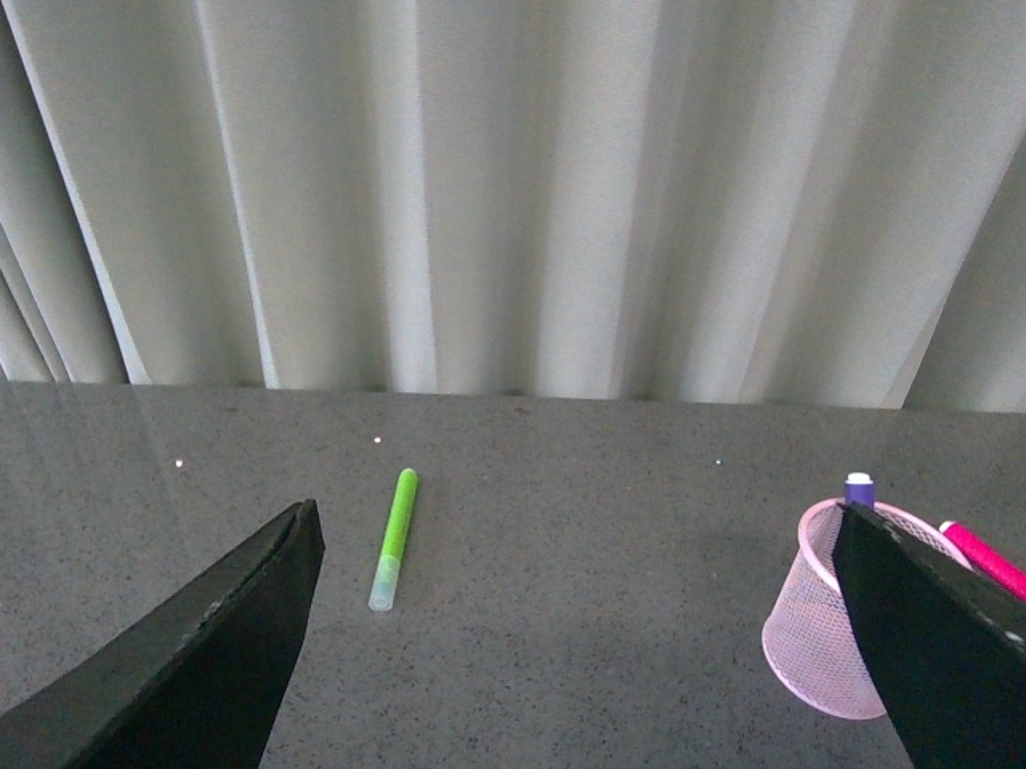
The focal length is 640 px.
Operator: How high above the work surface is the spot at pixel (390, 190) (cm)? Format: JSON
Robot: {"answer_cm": 20.2}
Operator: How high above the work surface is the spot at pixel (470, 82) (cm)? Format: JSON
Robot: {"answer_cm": 29.2}
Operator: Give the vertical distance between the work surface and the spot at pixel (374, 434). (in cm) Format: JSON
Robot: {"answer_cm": 0.0}
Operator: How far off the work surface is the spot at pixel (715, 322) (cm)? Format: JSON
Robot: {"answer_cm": 8.6}
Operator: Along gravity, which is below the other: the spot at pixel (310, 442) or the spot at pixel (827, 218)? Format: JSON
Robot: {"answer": "spot at pixel (310, 442)"}
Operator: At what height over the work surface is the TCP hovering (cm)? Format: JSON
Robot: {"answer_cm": 27.5}
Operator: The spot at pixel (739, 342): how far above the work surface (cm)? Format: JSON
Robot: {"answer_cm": 7.0}
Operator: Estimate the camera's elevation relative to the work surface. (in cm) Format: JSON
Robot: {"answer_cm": 34.6}
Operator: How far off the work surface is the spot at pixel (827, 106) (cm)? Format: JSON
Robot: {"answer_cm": 28.7}
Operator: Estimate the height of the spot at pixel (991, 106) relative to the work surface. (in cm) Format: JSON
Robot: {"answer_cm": 29.2}
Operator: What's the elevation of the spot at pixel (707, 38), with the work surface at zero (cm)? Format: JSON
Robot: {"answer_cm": 33.0}
